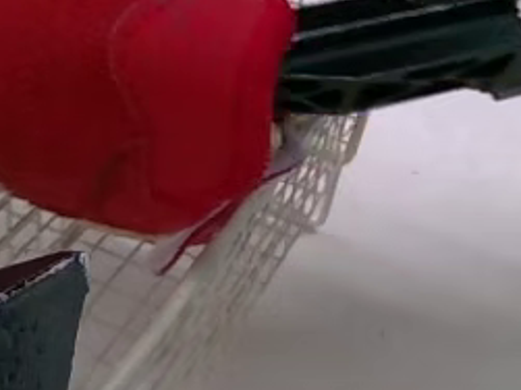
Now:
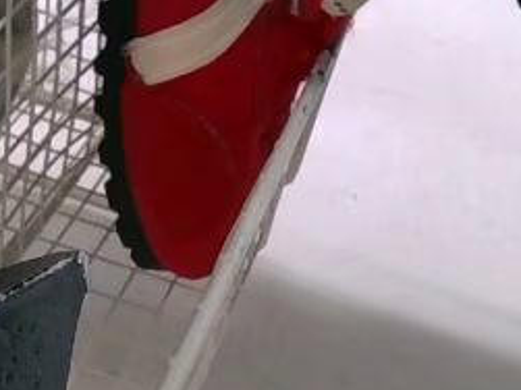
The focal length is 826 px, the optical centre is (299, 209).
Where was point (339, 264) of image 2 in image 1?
[389, 237]
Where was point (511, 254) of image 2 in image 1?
out of view
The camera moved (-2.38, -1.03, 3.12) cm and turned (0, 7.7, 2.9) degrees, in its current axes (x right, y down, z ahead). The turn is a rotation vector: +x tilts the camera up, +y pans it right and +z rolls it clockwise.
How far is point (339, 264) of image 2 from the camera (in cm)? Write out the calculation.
Match in image 1: (389, 237)
Lens distortion: small
Without the rotation = (389, 237) rotated by (0, -7.7, -2.9) degrees = (279, 235)
Shift in x = 279 - 339 = -60 px
Pixels from centre = 279 - 299 = -20 px
Depth = (focal length * move right - pixels from centre * move ahead) / shift = (826 * (-2.38) - (-20) * 3.12) / (-60) = (-1965.88 - (-62.4)) / (-60) = -1903.48 / (-60) = 31.7 cm
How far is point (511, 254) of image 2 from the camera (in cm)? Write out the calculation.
Match in image 1: out of view, so can't triangulate
Depth by eye ≈ 35.1 cm
